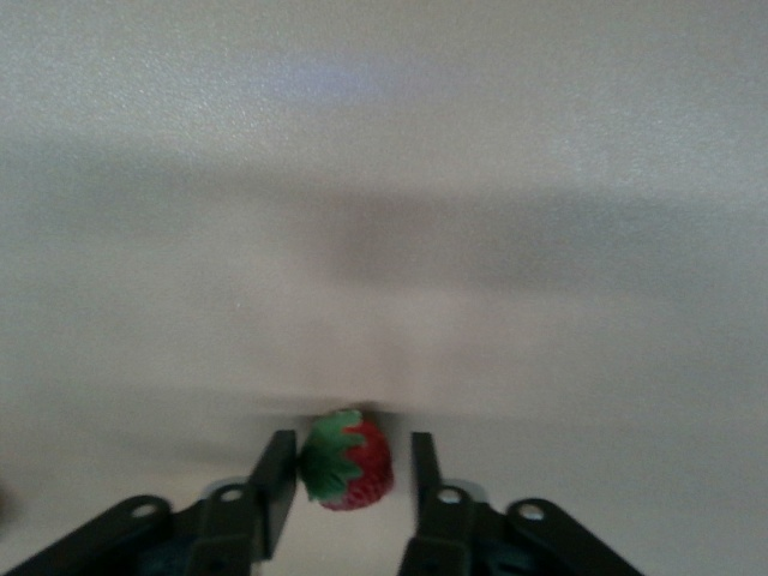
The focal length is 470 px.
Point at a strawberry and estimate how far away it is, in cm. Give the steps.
Pixel: (345, 459)
Endpoints: (329, 415), (360, 508)
Span in pixels = sqrt((360 - 329)^2 + (508 - 415)^2) = 98 px
Actual span ≈ 3.1 cm
Depth = focal length * actual span / span in pixels = 470 * 3.1 / 98 = 14.9 cm
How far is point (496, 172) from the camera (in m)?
0.144
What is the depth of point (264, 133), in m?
0.139
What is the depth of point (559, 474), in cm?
17.4
